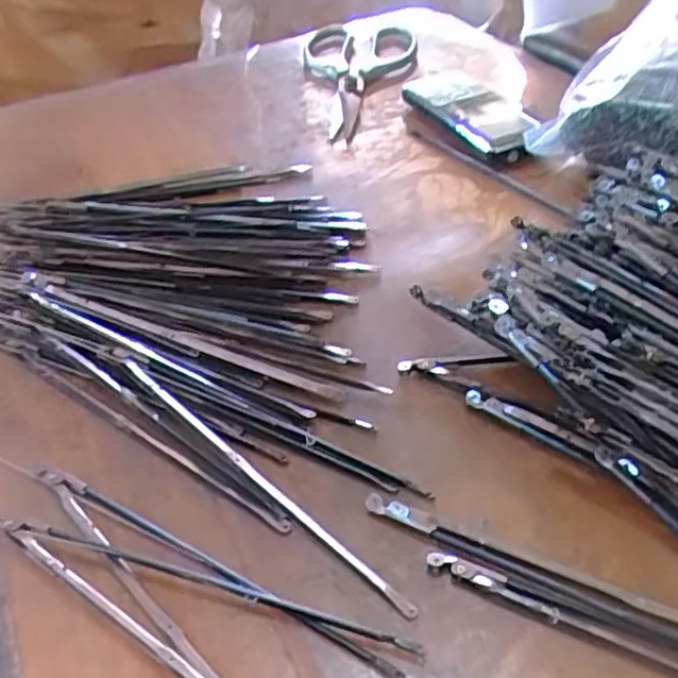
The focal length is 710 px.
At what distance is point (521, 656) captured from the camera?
23.2cm

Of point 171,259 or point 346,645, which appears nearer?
point 346,645

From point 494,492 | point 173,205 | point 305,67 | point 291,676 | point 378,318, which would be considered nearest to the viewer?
point 291,676

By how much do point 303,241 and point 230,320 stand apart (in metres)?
0.07

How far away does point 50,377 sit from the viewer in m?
0.34

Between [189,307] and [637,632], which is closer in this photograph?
[637,632]

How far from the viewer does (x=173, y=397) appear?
316 millimetres

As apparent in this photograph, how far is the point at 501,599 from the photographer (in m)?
0.24

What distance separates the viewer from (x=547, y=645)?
234mm

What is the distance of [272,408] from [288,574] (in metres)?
0.08

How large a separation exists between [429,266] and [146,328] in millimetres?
153

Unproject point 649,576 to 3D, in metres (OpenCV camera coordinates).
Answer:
(0.110, 0.084, 0.251)

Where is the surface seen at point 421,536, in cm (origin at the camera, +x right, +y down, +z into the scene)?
(3.1, 7.3, 26.4)

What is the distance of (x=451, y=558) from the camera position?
25.3 cm

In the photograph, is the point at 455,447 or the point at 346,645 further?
the point at 455,447

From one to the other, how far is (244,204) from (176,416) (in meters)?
0.17

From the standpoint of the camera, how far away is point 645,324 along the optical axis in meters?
0.29

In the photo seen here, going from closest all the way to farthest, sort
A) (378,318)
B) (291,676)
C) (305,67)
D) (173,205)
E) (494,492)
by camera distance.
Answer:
1. (291,676)
2. (494,492)
3. (378,318)
4. (173,205)
5. (305,67)

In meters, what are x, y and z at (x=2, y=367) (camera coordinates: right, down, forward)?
(-0.166, 0.014, 0.350)

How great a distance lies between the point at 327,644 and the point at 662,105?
0.34 metres

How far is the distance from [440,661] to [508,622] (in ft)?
0.09

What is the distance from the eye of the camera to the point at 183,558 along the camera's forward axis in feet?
0.87

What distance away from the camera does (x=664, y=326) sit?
287 millimetres
